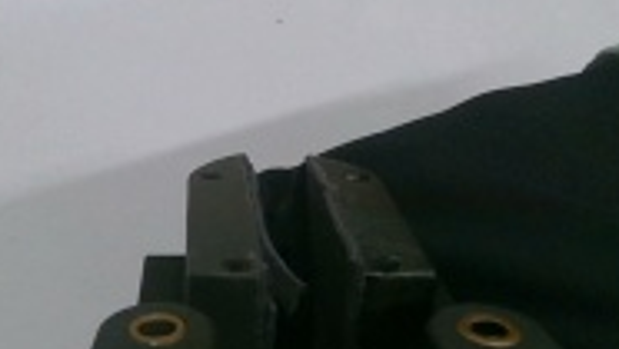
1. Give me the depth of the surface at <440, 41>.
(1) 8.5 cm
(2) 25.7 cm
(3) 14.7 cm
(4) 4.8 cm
2
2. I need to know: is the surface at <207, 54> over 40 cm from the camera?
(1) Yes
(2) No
2
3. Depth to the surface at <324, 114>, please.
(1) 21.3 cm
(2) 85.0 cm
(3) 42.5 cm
1
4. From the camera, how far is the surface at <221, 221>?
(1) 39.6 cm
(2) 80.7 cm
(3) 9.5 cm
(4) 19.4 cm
3
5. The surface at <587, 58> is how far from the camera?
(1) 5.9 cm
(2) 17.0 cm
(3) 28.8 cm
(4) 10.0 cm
3
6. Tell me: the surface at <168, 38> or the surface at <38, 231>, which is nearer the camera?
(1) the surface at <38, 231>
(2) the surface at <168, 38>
1
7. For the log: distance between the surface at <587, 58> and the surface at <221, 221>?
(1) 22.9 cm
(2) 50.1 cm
1
